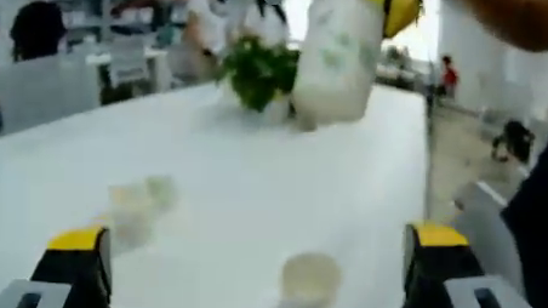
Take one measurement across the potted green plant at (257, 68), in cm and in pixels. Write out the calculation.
Physical size ≈ 23.4 cm
Endpoints: (247, 108), (264, 43)
Size in pixels = sqrt((264 - 247)^2 + (108 - 43)^2) = 67 px
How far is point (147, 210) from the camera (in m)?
0.37
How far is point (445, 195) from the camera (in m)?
1.86
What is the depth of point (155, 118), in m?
0.93
